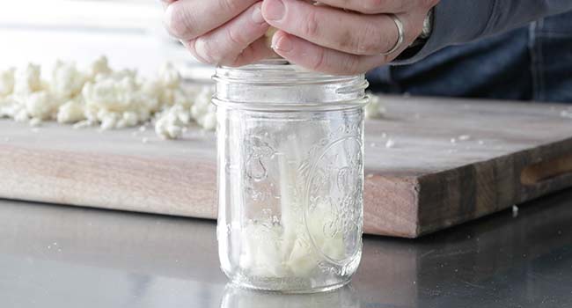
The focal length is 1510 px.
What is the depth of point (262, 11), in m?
0.811
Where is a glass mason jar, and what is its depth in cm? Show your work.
Pixel: (289, 176)
Edge pixels: (283, 60), (292, 290)
Size in the image = sqrt((292 - 283)**2 + (290 - 60)**2) = 230 px
Real size ~ 12.6 cm
Distance = focal length * real size / size in the image = 1510 * 12.6 / 230 = 82.7 cm
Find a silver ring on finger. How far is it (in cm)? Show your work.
Pixel: (399, 33)
Edge pixels: (393, 52), (399, 18)
Size in the image = sqrt((399 - 393)**2 + (52 - 18)**2) = 35 px
Real size ~ 1.9 cm
Distance = focal length * real size / size in the image = 1510 * 1.9 / 35 = 82.0 cm
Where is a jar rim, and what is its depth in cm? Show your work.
Pixel: (278, 74)
Edge pixels: (216, 72), (366, 81)
Size in the image = sqrt((366 - 216)**2 + (81 - 72)**2) = 150 px
Real size ~ 8.2 cm
Distance = focal length * real size / size in the image = 1510 * 8.2 / 150 = 82.5 cm
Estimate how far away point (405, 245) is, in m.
0.951
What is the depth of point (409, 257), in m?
0.923
